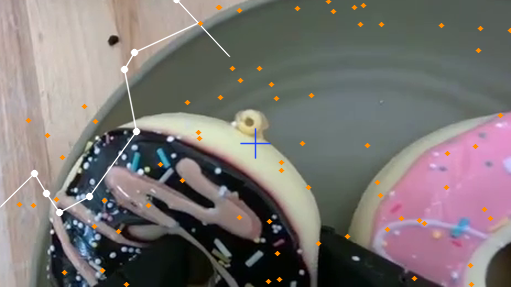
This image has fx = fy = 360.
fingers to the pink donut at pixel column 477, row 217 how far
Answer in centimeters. 5.8 centimetres
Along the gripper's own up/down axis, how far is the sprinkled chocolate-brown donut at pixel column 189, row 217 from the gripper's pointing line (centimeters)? 1.9 centimetres up
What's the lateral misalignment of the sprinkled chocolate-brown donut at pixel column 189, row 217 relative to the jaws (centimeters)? 1.6 centimetres to the left
